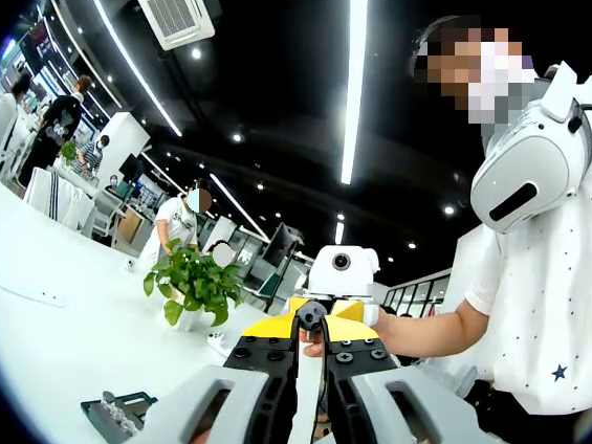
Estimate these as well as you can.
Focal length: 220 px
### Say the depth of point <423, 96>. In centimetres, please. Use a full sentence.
Point <423, 96> sits 154.5 cm from the camera.

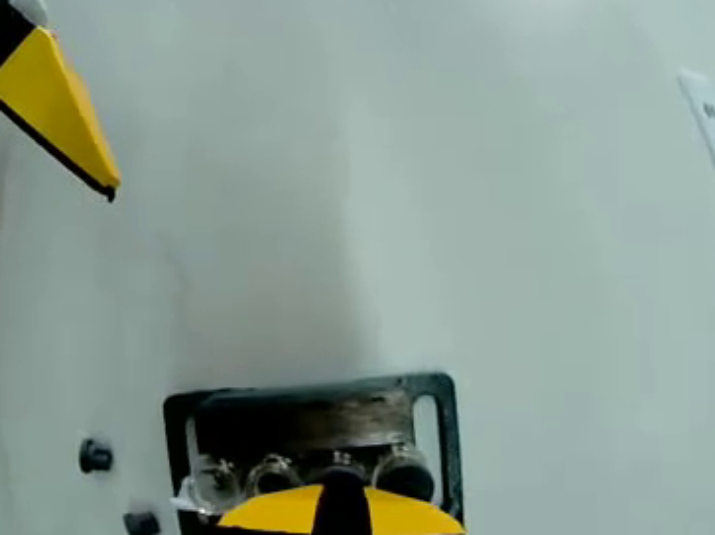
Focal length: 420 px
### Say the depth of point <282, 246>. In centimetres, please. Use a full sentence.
Point <282, 246> sits 20.0 cm from the camera.

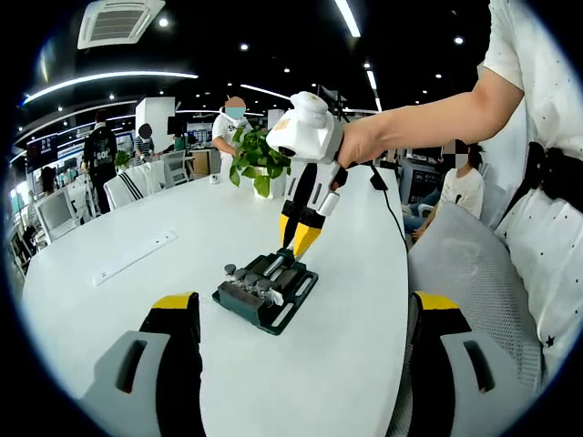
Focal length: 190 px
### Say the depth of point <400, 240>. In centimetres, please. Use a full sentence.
Point <400, 240> sits 41.2 cm from the camera.

